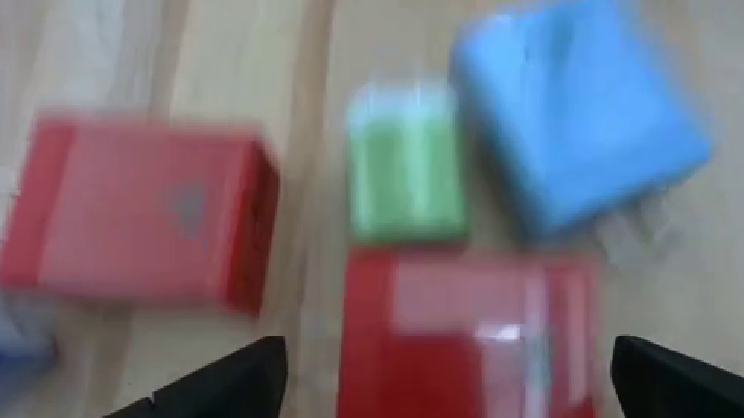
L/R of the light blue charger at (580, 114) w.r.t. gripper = right
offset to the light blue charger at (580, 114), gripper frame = right 3.0 cm / up 5.0 cm / forward 2.0 cm
